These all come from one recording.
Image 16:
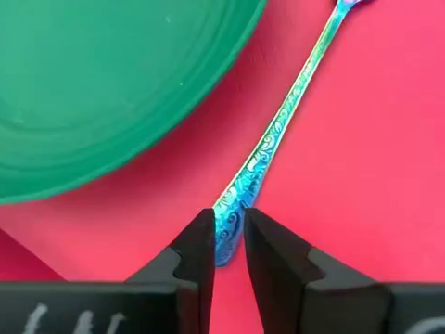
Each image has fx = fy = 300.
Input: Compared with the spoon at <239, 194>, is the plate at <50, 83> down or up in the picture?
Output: Up.
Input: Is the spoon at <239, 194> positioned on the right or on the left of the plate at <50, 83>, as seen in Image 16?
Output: Right.
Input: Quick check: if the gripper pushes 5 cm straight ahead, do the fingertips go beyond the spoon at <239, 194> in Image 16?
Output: Yes.
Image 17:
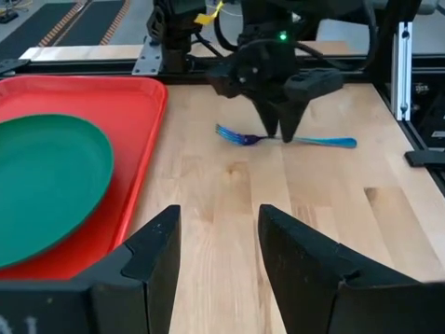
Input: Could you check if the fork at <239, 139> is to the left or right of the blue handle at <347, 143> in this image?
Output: Left.
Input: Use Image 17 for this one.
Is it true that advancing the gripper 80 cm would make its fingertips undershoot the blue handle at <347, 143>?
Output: No.
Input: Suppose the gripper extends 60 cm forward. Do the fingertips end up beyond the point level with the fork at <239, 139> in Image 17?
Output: Yes.
